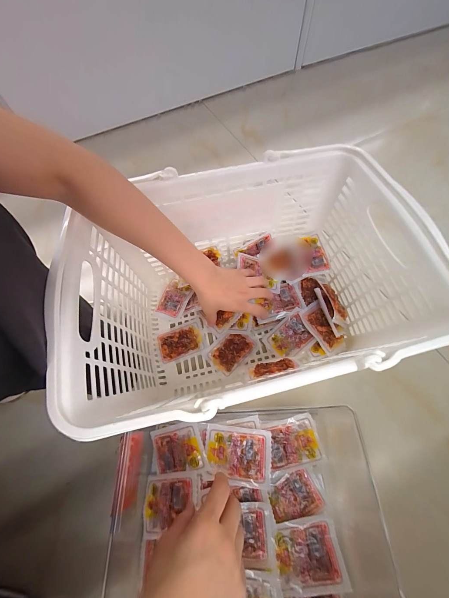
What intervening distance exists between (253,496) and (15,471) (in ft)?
1.242

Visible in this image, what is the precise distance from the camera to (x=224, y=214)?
41.7 cm

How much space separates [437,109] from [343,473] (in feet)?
3.505

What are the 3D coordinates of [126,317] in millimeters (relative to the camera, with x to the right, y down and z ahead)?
(-154, 26, 391)

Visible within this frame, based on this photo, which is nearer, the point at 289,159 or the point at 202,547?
the point at 202,547

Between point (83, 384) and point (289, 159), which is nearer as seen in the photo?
point (83, 384)

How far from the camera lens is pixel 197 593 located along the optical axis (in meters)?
0.201

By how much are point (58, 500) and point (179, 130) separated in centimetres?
92.7

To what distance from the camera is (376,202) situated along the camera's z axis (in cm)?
32.9

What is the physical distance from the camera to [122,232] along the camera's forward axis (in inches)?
11.98

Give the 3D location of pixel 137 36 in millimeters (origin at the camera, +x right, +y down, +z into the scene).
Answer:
(-290, -885, 748)

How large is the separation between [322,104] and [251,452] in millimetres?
963

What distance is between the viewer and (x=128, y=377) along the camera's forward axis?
1.147 feet

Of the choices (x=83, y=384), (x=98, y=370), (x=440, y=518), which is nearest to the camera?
(x=83, y=384)

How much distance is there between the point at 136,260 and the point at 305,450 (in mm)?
412

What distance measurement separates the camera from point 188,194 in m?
0.364

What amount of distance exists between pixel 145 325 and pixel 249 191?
30.1cm

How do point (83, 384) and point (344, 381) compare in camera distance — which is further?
point (344, 381)

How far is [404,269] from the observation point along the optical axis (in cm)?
30.9

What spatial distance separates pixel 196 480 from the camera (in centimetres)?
35.2

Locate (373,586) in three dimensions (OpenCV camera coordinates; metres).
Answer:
(0.181, 0.344, 0.317)

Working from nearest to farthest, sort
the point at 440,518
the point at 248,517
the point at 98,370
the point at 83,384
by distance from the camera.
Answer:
the point at 83,384, the point at 98,370, the point at 248,517, the point at 440,518

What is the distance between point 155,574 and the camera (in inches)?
8.45
